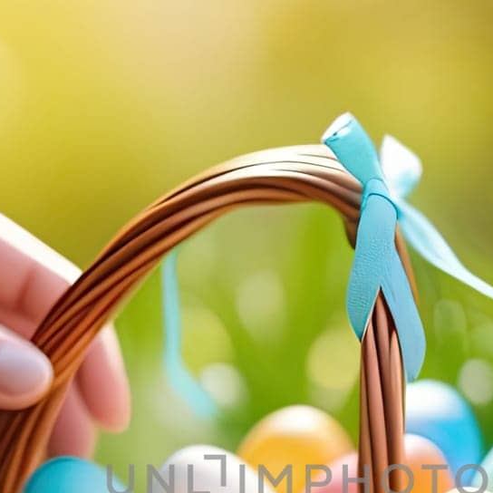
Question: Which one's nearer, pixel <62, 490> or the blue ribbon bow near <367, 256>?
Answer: The blue ribbon bow near <367, 256> is nearer.

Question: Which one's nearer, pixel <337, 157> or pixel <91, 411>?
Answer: Pixel <337, 157> is nearer.

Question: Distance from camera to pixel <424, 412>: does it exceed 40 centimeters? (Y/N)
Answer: Y

